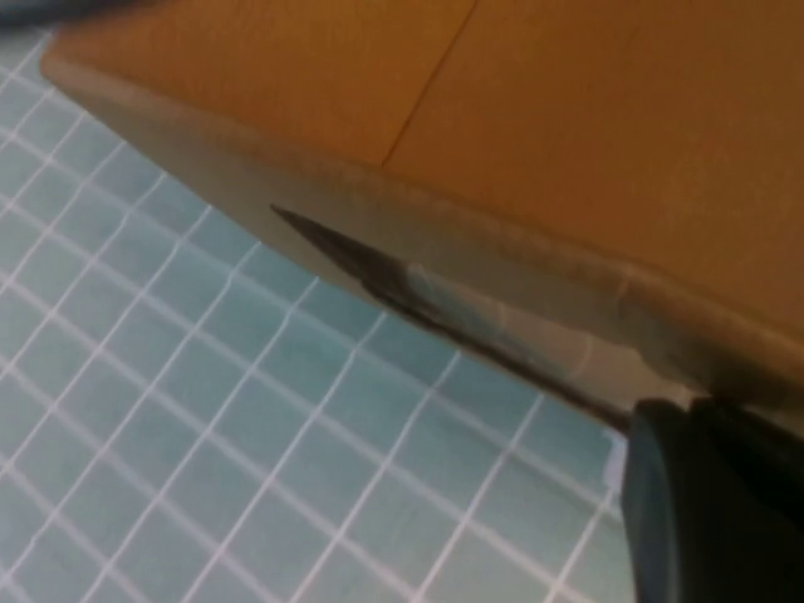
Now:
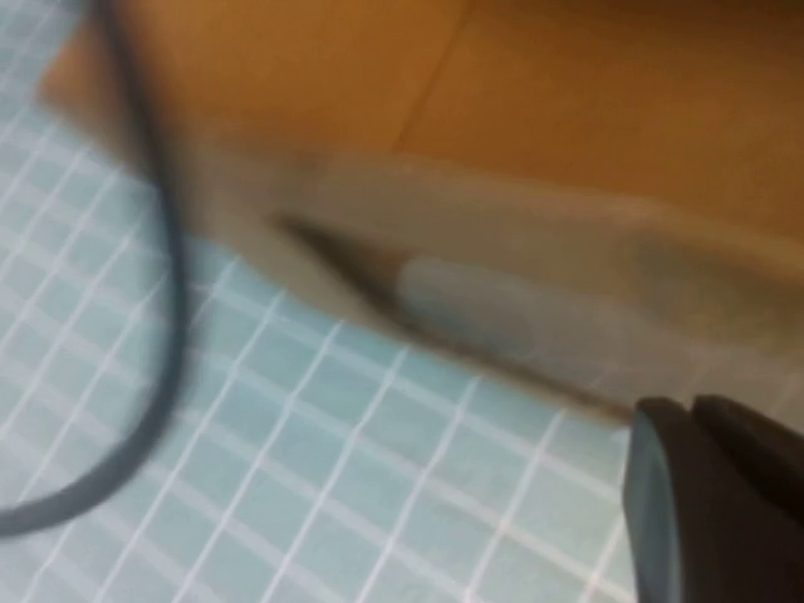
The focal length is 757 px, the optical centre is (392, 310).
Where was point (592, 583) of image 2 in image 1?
[603, 508]
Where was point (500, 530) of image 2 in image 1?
[507, 453]
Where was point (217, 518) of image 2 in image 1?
[201, 428]
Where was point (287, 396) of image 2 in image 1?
[289, 306]
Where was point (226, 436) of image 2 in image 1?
[217, 345]
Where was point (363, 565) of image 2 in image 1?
[357, 481]
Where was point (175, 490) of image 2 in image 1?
[156, 397]
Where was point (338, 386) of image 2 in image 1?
[343, 301]
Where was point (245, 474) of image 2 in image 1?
[235, 384]
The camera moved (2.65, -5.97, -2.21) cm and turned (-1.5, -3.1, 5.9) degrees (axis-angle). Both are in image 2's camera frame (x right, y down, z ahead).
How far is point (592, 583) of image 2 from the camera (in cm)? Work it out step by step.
Same point in image 1: (603, 508)
Lens distortion: small
With the camera's turn undone = (603, 508) rotated by (1.5, 3.1, -5.9) degrees = (665, 465)
Disparity in y = 465 - 583 = -118 px
Pixels from centre = 465 - 310 = 155 px
Depth = (focal length · move down - pixels from centre · move ahead) / disparity = (757 · (-5.97) - 155 · (-2.21)) / (-118) = (-4519.29 - (-342.55)) / (-118) = -4176.74 / (-118) = 35.4 cm
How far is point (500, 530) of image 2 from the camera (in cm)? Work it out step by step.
Same point in image 1: (507, 453)
Lens distortion: small
With the camera's turn undone = (507, 453) rotated by (1.5, 3.1, -5.9) degrees = (562, 419)
Disparity in y = 419 - 530 = -111 px
Pixels from centre = 419 - 310 = 109 px
Depth = (focal length · move down - pixels from centre · move ahead) / disparity = (757 · (-5.97) - 109 · (-2.21)) / (-111) = (-4519.29 - (-240.89)) / (-111) = -4278.4 / (-111) = 38.5 cm
